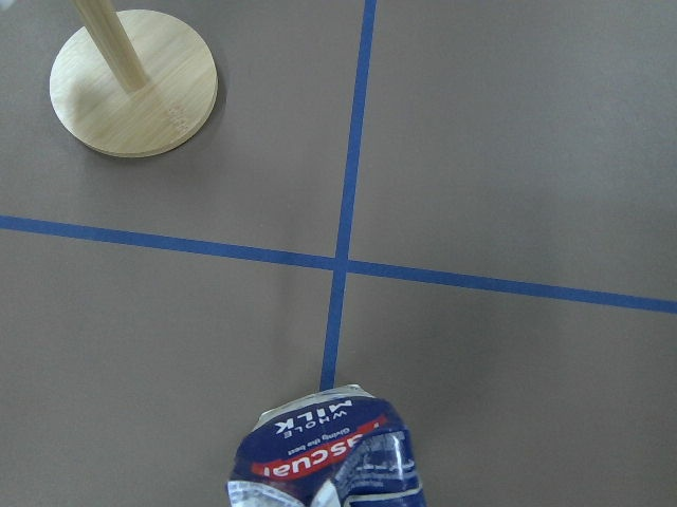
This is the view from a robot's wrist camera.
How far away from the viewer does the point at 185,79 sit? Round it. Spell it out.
Thirty-nine centimetres.

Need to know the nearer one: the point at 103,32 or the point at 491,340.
The point at 103,32.

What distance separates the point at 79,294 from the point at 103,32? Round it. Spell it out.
Eighteen centimetres.

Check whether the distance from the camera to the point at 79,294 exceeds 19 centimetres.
Yes.

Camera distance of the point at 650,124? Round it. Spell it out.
Forty-two centimetres.

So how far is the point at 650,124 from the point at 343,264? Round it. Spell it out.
Thirty centimetres.

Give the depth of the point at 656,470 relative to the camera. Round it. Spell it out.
Thirty-six centimetres.

